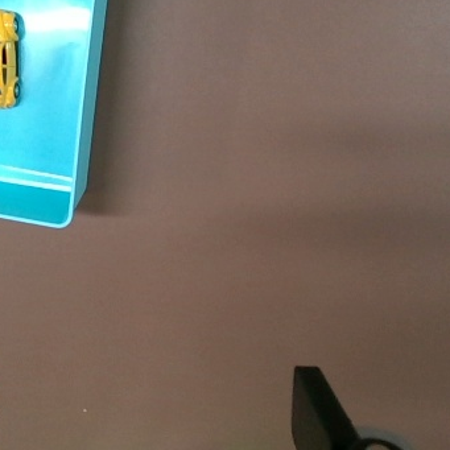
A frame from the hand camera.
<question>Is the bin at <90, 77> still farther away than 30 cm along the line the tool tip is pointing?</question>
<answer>Yep</answer>
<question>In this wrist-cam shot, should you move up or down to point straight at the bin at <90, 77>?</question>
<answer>up</answer>
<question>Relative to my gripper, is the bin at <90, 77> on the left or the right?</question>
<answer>left</answer>
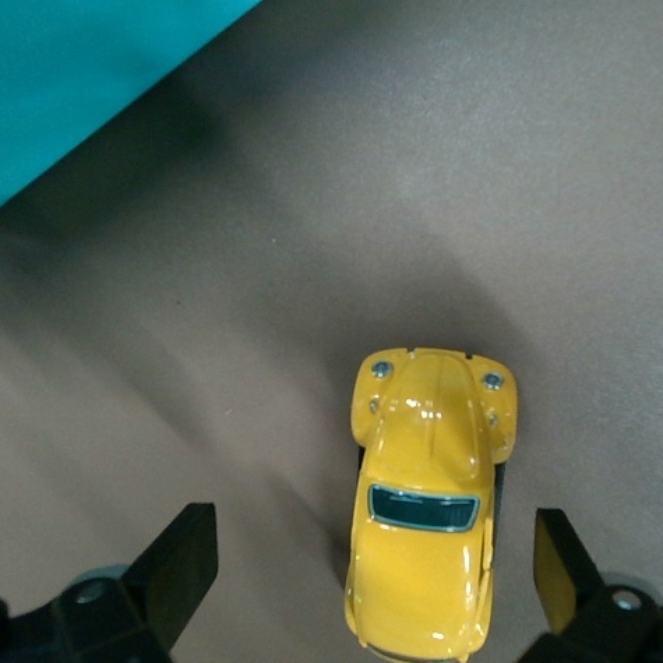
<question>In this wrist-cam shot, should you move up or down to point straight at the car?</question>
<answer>up</answer>
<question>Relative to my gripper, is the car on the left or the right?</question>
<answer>right</answer>
